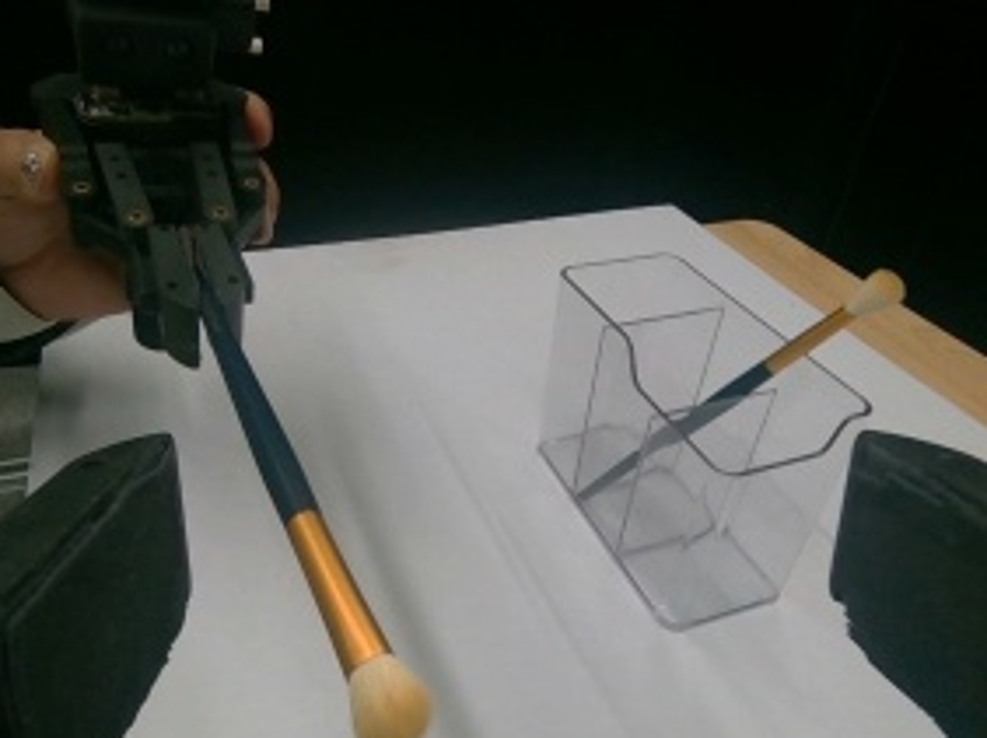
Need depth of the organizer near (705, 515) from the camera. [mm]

267 mm

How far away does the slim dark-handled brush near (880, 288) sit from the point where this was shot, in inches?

10.2 in

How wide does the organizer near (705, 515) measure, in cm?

13.1 cm

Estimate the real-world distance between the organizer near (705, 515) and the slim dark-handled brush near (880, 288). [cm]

9.8 cm

